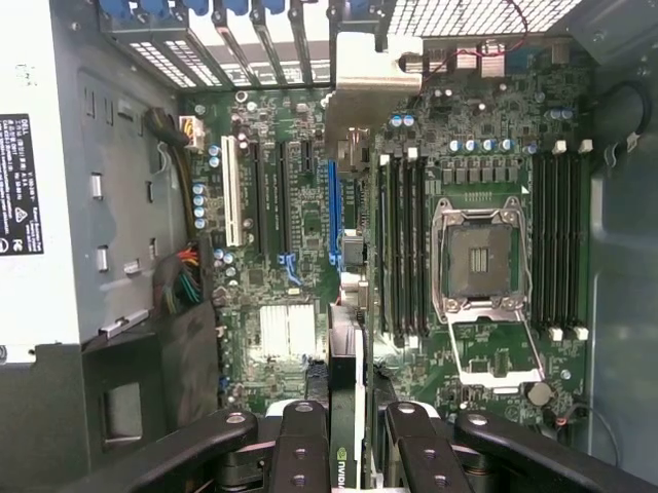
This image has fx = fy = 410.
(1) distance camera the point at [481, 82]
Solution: 0.315 m.
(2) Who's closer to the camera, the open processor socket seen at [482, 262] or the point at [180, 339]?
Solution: The point at [180, 339].
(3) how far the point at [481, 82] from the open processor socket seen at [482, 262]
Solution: 0.142 m.
